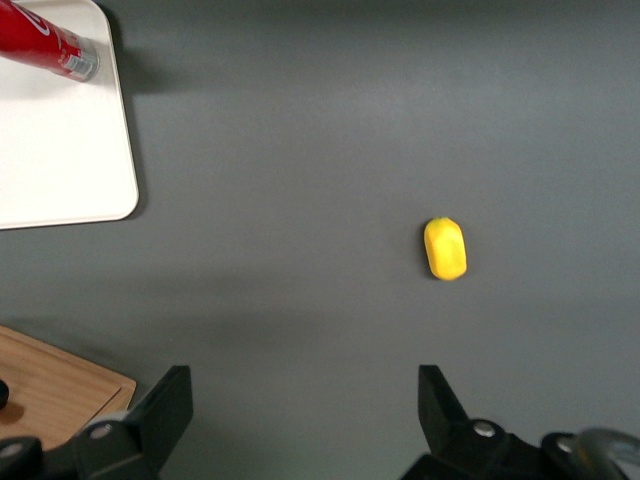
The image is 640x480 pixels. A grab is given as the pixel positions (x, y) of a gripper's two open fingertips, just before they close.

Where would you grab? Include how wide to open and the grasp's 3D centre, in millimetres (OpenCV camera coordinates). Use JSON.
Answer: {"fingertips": [[417, 251], [464, 241]], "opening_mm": 62, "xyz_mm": [151, 8, 498]}

